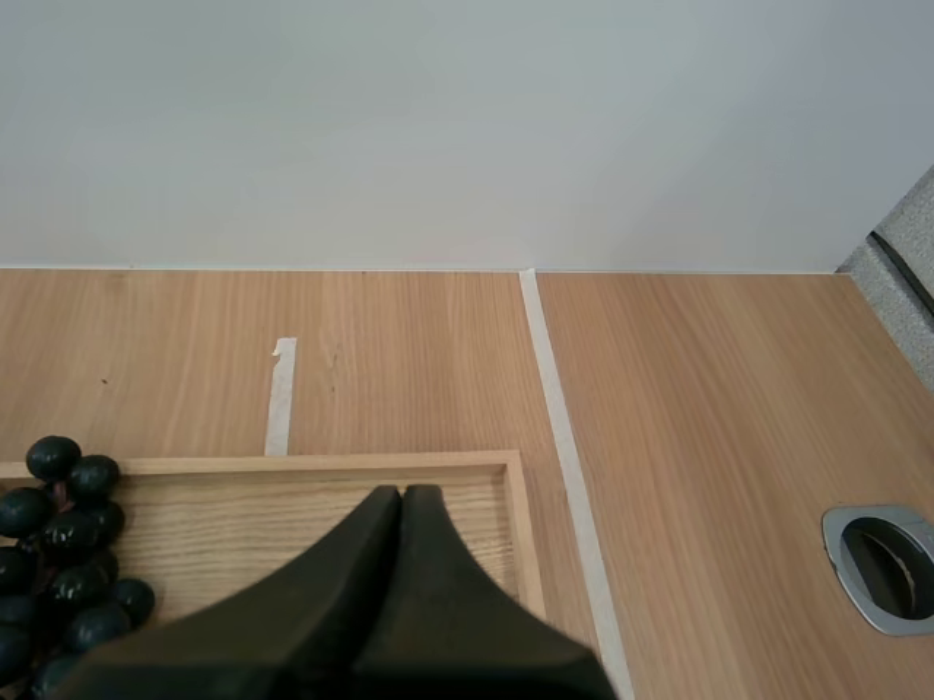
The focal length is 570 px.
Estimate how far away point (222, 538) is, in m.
0.27
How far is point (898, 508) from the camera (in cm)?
33.4
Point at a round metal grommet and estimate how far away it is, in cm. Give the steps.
Pixel: (882, 568)
Opposite edges: (877, 506), (877, 630)
Apparent size = 630 − 506 = 124 px
Real size ≈ 7.2 cm
Depth = focal length × real size ÷ apparent size = 570 × 7.2 ÷ 124 = 33.1 cm
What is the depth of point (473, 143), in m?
0.32
